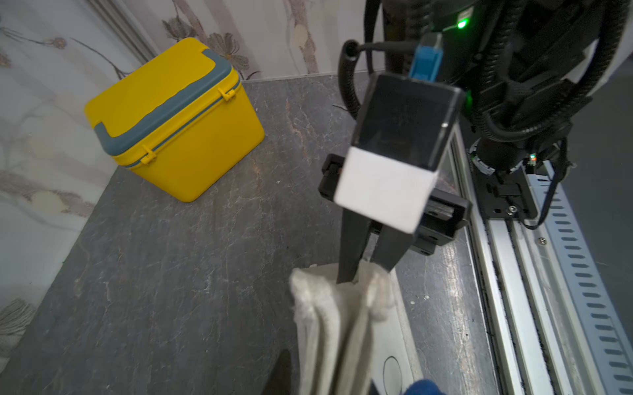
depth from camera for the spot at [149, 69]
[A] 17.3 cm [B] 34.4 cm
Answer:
[B]
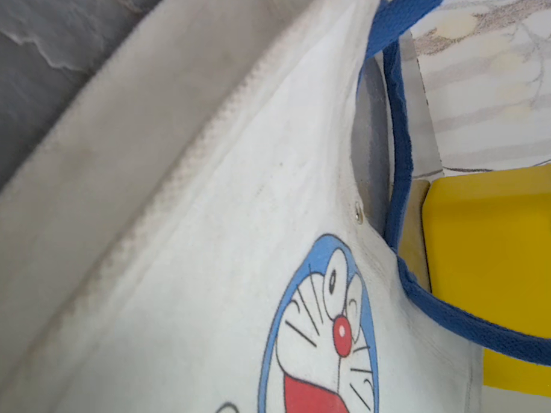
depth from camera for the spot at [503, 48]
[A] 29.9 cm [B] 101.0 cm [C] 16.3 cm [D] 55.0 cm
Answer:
[D]
